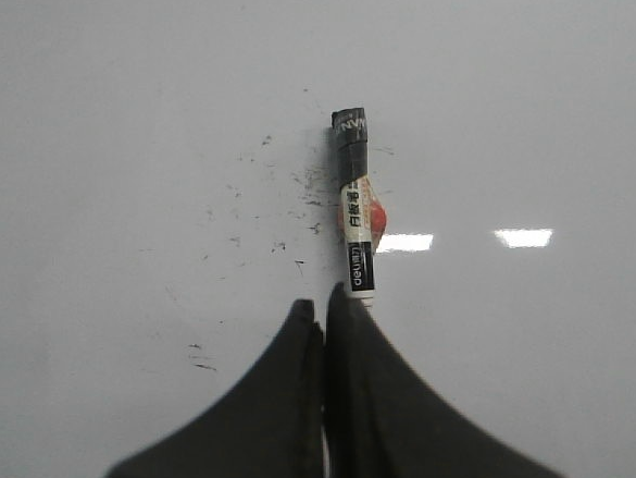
Is the surface at column 378, row 376 farther from the camera than the black-and-white marker @ column 353, row 207?
Answer:
no
What's the depth of the board @ column 547, row 109 in this frame? Reply in plain English.
Answer:
The range from the camera to the board @ column 547, row 109 is 33.8 centimeters.
State how much farther from the camera the surface at column 131, row 388 is than the surface at column 220, row 434. Reply in plain English.
Answer:
The offset in depth of the surface at column 131, row 388 relative to the surface at column 220, row 434 is 26.1 centimeters.
Can you tell how far the surface at column 525, row 409 is from the camera? Reply in plain English.
Answer:
In camera coordinates, the surface at column 525, row 409 has a depth of 32.2 centimeters.
